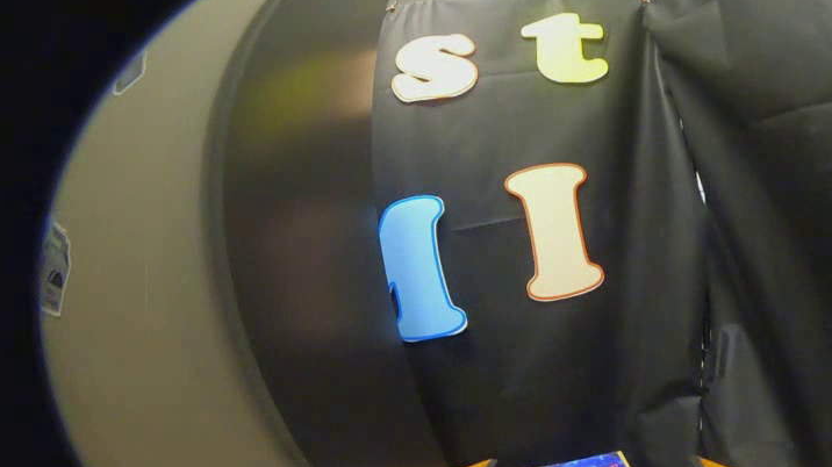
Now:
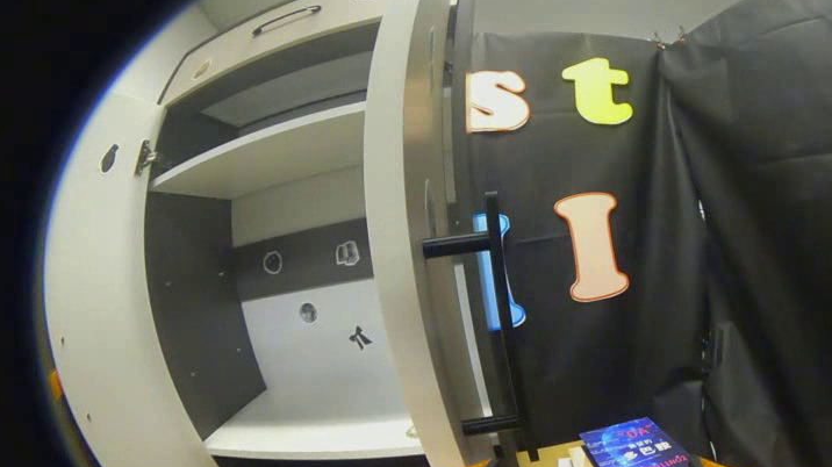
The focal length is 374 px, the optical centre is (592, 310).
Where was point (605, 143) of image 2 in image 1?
[573, 106]
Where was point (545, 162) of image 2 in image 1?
[495, 132]
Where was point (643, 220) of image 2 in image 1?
[625, 201]
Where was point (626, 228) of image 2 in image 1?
[602, 210]
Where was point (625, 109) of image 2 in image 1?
[599, 66]
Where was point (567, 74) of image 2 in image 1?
[527, 32]
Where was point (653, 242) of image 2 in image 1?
[638, 228]
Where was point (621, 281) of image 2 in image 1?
[593, 275]
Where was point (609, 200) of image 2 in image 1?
[576, 173]
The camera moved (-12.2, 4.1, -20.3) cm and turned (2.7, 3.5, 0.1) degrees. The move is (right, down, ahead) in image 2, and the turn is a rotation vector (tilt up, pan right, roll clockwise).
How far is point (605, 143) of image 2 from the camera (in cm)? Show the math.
Match in image 1: (573, 106)
Lens distortion: too large to triangulate
Estimated depth ~ 93.0 cm
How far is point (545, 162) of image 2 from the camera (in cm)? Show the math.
Match in image 1: (495, 132)
Lens distortion: too large to triangulate
Estimated depth ~ 87.7 cm
